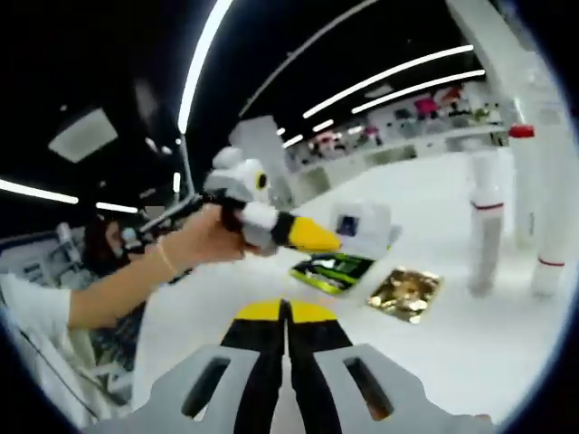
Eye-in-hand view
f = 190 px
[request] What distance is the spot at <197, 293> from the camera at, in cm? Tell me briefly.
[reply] The spot at <197, 293> has a depth from the camera of 33.0 cm.
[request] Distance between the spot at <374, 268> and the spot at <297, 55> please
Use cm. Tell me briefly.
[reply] As the crow flies, the spot at <374, 268> to the spot at <297, 55> is 326.8 cm.
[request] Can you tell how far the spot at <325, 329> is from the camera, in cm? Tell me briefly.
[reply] The range from the camera to the spot at <325, 329> is 7.7 cm.
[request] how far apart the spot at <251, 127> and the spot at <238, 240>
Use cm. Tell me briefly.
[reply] The Euclidean distance from the spot at <251, 127> to the spot at <238, 240> measures 436.2 cm.
